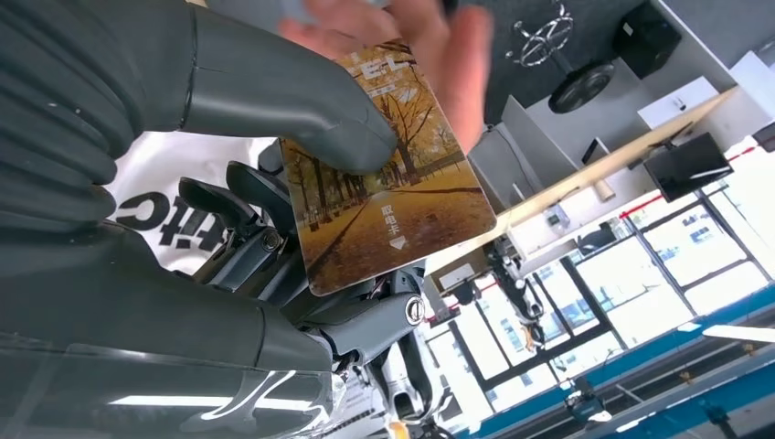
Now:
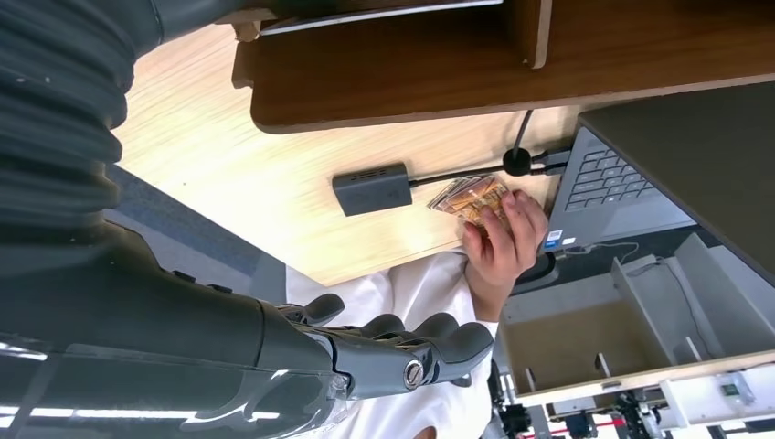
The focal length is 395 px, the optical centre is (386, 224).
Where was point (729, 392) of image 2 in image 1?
[553, 222]
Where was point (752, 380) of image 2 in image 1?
[567, 208]
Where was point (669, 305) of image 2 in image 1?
[504, 165]
